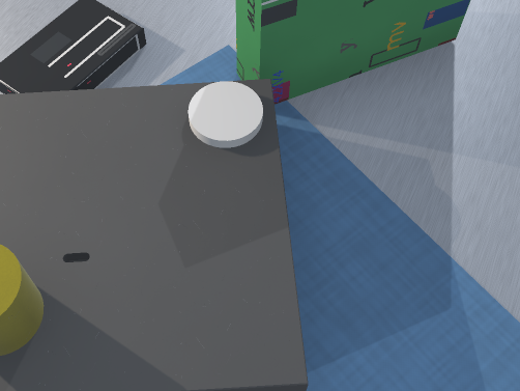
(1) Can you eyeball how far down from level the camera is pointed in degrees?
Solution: 60 deg.
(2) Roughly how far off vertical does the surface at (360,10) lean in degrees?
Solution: 0 deg.
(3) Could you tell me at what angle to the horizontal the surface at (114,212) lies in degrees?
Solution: 0 deg.
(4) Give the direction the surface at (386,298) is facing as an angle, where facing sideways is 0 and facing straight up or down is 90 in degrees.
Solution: 90 deg.
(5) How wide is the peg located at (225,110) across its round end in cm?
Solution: 4 cm.
